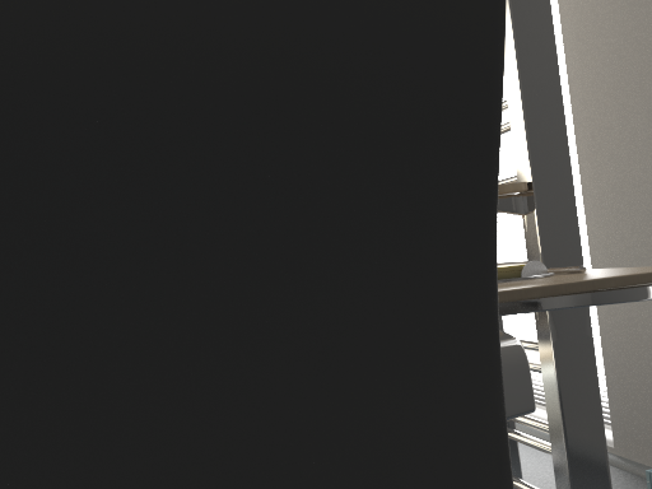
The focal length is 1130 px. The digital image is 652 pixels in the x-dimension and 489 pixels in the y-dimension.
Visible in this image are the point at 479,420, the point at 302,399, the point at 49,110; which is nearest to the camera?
the point at 49,110

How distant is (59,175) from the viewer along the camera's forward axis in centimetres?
86

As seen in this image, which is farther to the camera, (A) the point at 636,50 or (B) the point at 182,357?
(A) the point at 636,50

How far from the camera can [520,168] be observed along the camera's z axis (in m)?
1.95

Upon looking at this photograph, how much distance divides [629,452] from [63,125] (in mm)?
3229

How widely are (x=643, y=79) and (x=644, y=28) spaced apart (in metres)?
0.15

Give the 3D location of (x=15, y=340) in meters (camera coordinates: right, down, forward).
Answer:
(-0.24, 0.07, 0.87)

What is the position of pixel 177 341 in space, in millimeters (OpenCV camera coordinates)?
(-122, 80, 927)

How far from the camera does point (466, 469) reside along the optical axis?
1.04m

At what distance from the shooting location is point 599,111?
12.0ft

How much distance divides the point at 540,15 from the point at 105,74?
1.21 meters

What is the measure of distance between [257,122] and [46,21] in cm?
19

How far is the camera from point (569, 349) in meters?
1.90

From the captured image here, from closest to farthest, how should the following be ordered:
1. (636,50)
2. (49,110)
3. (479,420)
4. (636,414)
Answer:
(49,110), (479,420), (636,50), (636,414)

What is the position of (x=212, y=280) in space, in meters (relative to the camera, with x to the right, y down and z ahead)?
(-0.09, 0.03, 0.93)

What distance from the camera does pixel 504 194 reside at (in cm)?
193

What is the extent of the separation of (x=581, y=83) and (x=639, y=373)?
971 mm

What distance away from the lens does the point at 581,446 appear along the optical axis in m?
1.90

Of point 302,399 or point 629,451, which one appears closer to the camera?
point 302,399

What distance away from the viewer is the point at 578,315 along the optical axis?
1.90m

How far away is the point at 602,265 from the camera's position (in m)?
3.78

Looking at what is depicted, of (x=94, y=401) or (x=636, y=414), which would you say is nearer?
(x=94, y=401)

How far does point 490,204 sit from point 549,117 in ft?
3.03
